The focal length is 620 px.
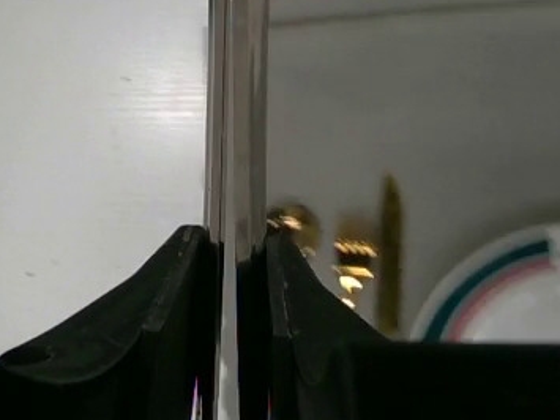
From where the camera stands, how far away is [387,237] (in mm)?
398

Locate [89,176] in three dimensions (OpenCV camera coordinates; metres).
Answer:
(-0.138, -0.025, 0.444)

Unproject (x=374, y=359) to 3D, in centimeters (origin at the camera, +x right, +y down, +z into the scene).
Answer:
(0.5, 0.8, 3.4)

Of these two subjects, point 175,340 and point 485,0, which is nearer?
point 175,340

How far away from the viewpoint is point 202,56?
16.17 inches

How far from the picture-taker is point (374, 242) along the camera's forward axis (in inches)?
15.75

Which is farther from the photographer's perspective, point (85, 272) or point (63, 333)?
point (85, 272)

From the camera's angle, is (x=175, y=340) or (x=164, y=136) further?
(x=164, y=136)

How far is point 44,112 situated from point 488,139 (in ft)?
1.003

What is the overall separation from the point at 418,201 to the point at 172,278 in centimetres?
30.2

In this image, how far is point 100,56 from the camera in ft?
1.400

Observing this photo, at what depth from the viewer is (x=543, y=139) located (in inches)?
14.41

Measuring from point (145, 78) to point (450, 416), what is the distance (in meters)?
0.414

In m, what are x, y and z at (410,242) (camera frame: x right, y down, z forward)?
(0.082, 0.020, 0.395)

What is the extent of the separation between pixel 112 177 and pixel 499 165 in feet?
0.851

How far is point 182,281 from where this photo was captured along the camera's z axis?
10.7cm

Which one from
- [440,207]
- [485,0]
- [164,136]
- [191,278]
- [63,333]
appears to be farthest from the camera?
[164,136]

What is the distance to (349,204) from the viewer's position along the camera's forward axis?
0.399 m

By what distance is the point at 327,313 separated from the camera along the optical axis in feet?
0.303

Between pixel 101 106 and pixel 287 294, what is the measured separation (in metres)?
0.366

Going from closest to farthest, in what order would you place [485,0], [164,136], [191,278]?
[191,278] < [485,0] < [164,136]

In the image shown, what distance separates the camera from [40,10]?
16.97 inches

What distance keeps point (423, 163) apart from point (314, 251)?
89mm
